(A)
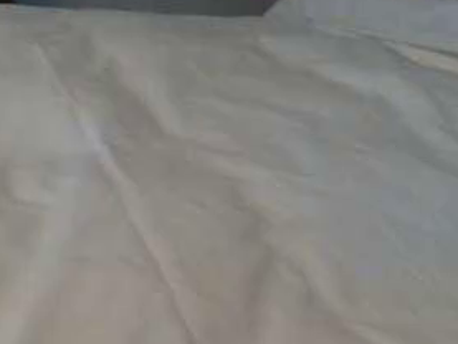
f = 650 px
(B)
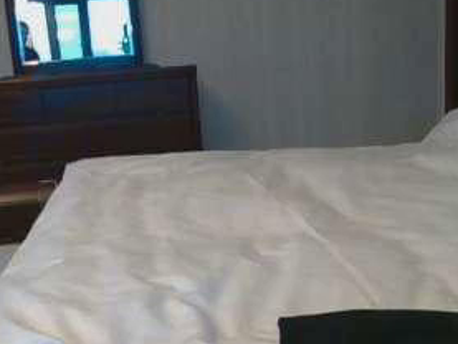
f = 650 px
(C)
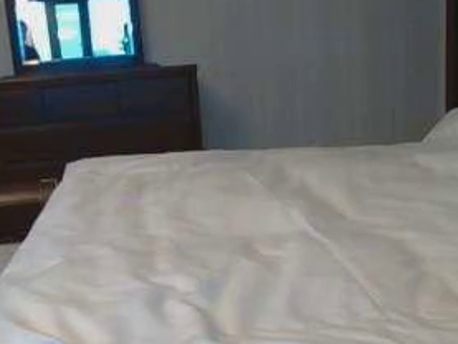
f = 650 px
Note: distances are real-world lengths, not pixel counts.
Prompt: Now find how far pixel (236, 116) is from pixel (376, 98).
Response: Best guess: 0.845 m.

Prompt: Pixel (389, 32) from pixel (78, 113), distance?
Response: ~1.901 m

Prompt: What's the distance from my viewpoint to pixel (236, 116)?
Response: 3.828 m or so.

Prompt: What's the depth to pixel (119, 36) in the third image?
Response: Maybe 3.599 m.

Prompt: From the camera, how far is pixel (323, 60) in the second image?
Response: Approximately 3.876 m.

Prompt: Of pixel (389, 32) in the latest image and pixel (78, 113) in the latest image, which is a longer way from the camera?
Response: Pixel (389, 32) in the latest image, I'd say.

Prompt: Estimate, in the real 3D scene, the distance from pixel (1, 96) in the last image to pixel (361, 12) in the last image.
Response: 2.079 m or so.

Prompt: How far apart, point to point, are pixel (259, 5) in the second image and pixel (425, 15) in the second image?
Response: Around 1.003 m, point to point.

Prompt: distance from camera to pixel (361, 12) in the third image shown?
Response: The depth is 3.875 m.

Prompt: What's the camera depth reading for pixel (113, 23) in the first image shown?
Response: Approximately 1.227 m.

